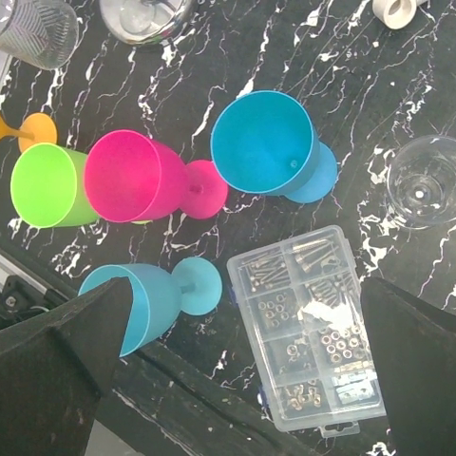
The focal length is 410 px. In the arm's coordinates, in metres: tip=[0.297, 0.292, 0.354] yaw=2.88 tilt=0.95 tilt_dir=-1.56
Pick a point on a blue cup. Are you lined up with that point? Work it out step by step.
Blue cup: at (274, 161)
Going straight down, the gripper lands at: (347, 257)
Offset right in the picture ≈ -0.070 m
Offset up in the picture ≈ 0.101 m
Picture right, in the arm's axes = (cos(yaw), sin(yaw)) = (cos(2.88), sin(2.88)) = (-0.966, 0.259)
Picture up, in the arm's axes = (-sin(yaw), cos(yaw)) = (-0.259, -0.966)
Move = offset right × picture right + offset up × picture up = -0.070 × (-0.966, 0.259) + 0.101 × (-0.259, -0.966) = (0.041, -0.116) m
Goal = tip + move = (0.297, 0.292) + (0.041, -0.116) = (0.338, 0.176) m
Distance to move = √(0.041² + (-0.116)²) = 0.123 m
Lined up (within 0.02 m)? 0.123 ≥ 0.02, so no
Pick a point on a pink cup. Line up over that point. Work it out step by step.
Pink cup: at (142, 184)
Going straight down, the gripper lands at: (347, 257)
Offset right in the picture ≈ -0.209 m
Offset up in the picture ≈ 0.080 m
Picture right, in the arm's axes = (cos(yaw), sin(yaw)) = (cos(2.88), sin(2.88)) = (-0.966, 0.259)
Picture up, in the arm's axes = (-sin(yaw), cos(yaw)) = (-0.259, -0.966)
Move = offset right × picture right + offset up × picture up = -0.209 × (-0.966, 0.259) + 0.080 × (-0.259, -0.966) = (0.181, -0.131) m
Goal = tip + move = (0.297, 0.292) + (0.181, -0.131) = (0.478, 0.161) m
Distance to move = √(0.181² + (-0.131)²) = 0.223 m
Lined up before the move (within 0.02 m)? 0.223 ≥ 0.02, so no
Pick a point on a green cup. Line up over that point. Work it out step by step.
Green cup: at (47, 189)
Going straight down, the gripper lands at: (347, 257)
Offset right in the picture ≈ -0.298 m
Offset up in the picture ≈ 0.074 m
Picture right, in the arm's axes = (cos(yaw), sin(yaw)) = (cos(2.88), sin(2.88)) = (-0.966, 0.259)
Picture up, in the arm's axes = (-sin(yaw), cos(yaw)) = (-0.259, -0.966)
Move = offset right × picture right + offset up × picture up = -0.298 × (-0.966, 0.259) + 0.074 × (-0.259, -0.966) = (0.269, -0.149) m
Goal = tip + move = (0.297, 0.292) + (0.269, -0.149) = (0.566, 0.143) m
Distance to move = √(0.269² + (-0.149)²) = 0.308 m
Lined up before the move (within 0.02 m)? 0.308 ≥ 0.02, so no
